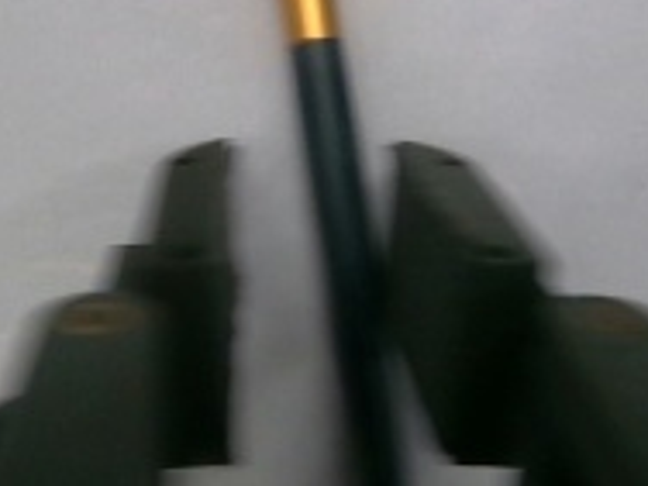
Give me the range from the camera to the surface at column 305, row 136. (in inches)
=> approximately 4.3 inches
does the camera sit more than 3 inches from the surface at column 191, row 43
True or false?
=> true
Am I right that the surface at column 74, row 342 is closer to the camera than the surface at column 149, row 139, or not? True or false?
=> true
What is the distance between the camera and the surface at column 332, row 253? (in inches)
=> approximately 4.3 inches
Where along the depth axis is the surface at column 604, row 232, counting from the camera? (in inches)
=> approximately 4.5 inches
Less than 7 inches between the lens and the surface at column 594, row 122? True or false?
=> true
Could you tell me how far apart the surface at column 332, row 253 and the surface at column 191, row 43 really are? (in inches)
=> approximately 1.5 inches
